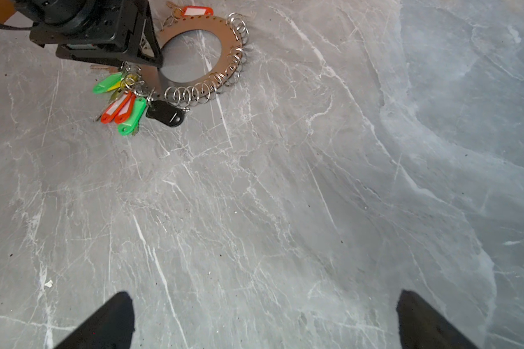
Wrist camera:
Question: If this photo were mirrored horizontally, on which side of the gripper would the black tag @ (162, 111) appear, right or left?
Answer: Right

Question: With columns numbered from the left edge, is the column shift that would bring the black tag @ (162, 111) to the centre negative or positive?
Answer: Positive

